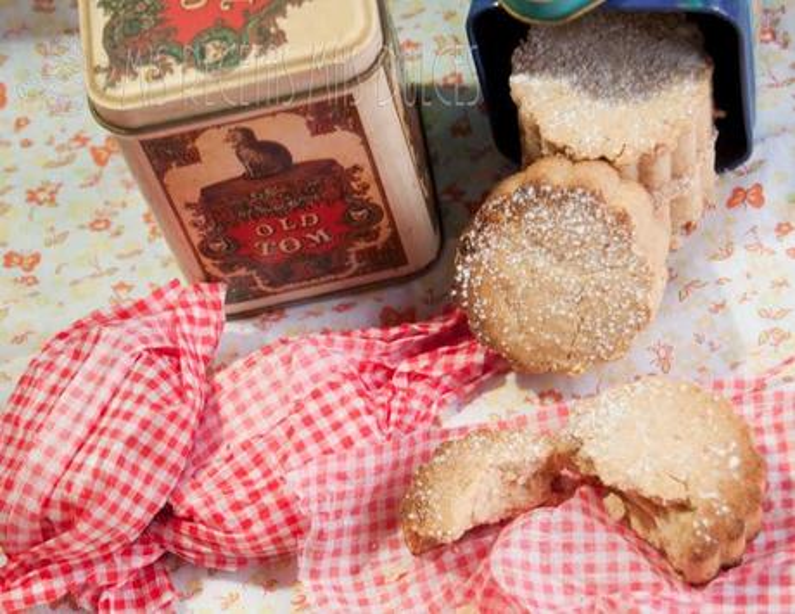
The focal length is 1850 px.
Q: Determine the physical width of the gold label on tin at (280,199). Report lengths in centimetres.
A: ~5.9 centimetres.
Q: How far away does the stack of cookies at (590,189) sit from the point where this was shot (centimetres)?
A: ~42.8 centimetres.
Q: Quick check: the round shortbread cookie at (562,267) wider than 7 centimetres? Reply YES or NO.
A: NO.
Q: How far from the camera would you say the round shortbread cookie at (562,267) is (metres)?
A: ~0.433 metres.
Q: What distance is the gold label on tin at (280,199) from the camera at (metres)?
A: ~0.447 metres.
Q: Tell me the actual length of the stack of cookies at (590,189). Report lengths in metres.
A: ~0.088 metres.
